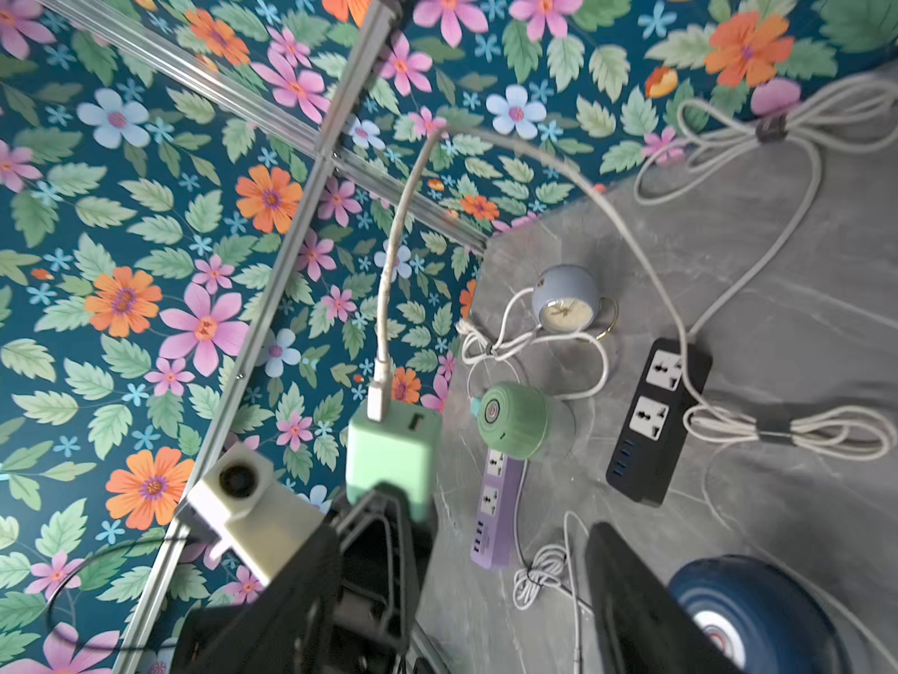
Prompt: To increase the gap between the black power strip near x=659, y=420 and the purple power strip near x=495, y=508 by moving only the black power strip near x=659, y=420, do I sweep it left or right in the image?
Response: Right.

Prompt: As the camera sees it, on which side, left or right, is the black power strip near x=659, y=420 free to be touched without a sideways swipe also catching the mint-green grinder?
Response: Right.

